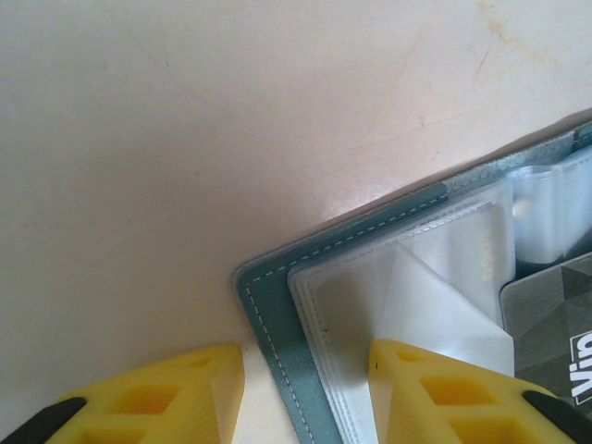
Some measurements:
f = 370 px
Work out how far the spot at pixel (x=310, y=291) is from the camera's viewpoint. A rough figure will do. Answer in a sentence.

In camera coordinates, the spot at pixel (x=310, y=291) has a depth of 9 cm.

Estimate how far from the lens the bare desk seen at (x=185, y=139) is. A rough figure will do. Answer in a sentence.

From the lens, the bare desk seen at (x=185, y=139) is about 7 cm away.

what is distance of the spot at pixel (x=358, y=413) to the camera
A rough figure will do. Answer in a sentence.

Along the camera's viewing axis, the spot at pixel (x=358, y=413) is 10 cm out.

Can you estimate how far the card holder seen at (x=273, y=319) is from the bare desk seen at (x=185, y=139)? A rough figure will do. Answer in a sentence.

A straight line from the bare desk seen at (x=185, y=139) to the card holder seen at (x=273, y=319) would be 5 cm long.

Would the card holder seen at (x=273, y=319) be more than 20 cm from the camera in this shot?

no

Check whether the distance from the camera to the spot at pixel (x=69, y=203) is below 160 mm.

yes

